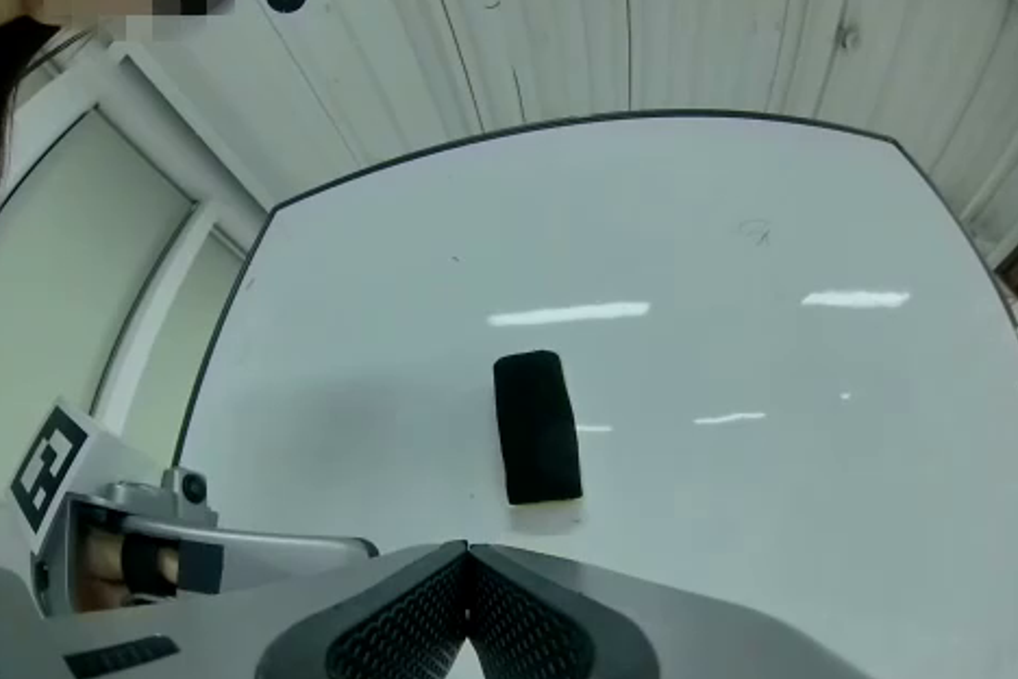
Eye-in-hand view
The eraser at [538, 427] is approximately 2.3 inches in width.
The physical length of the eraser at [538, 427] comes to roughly 4.6 inches.
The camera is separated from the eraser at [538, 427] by 9.6 inches.
